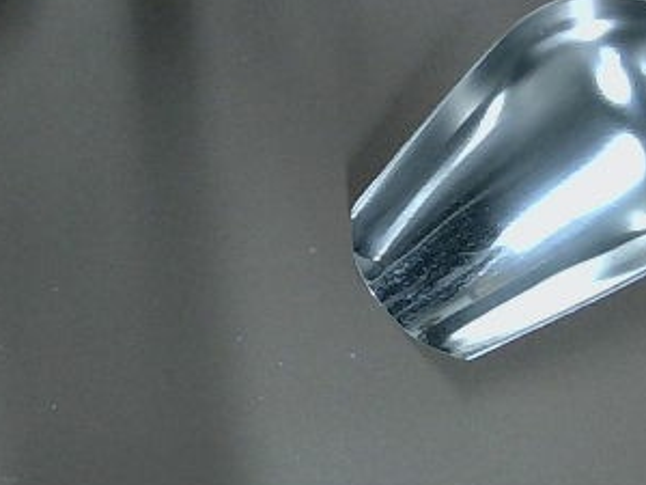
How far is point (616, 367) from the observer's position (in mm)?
369

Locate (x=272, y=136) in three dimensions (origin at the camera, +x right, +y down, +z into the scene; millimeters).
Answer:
(-19, -40, 376)

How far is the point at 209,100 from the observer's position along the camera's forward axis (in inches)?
14.85

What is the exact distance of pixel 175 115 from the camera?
0.38m

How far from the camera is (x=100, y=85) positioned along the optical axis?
0.38 meters

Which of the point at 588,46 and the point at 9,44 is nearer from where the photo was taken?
the point at 588,46

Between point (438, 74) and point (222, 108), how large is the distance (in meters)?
0.08

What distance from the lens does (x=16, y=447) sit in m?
0.38

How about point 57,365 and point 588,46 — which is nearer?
point 588,46

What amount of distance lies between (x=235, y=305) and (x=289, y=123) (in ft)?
0.23

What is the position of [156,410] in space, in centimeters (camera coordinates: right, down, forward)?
(-6.3, 6.3, 37.7)

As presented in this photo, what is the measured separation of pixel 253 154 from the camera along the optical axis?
0.38 m

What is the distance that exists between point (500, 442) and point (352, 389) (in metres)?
0.06

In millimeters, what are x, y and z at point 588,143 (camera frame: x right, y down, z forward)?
(94, -35, 349)

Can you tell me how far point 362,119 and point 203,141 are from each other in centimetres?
6.1

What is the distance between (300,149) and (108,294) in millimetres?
90

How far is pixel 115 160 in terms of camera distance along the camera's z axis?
0.38 m

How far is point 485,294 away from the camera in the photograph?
1.173ft

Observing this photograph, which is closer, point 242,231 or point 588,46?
point 588,46

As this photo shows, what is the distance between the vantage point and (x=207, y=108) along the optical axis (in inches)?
14.85

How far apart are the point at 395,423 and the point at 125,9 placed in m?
0.19
